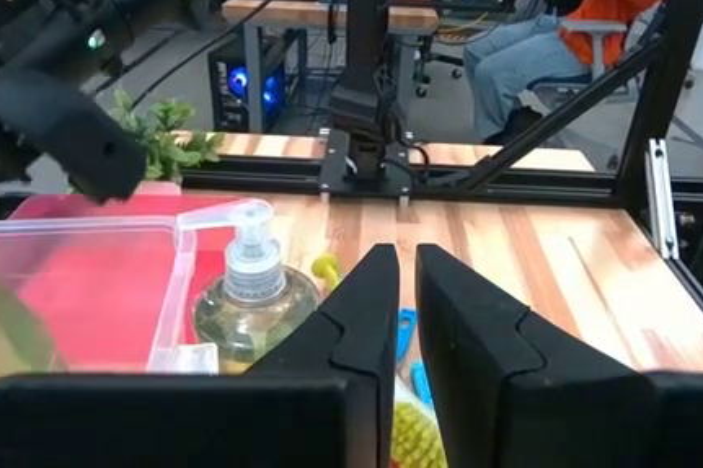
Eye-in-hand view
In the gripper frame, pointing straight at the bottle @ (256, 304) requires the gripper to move down.
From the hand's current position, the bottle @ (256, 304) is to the left.
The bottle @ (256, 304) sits 232 millimeters from the camera.
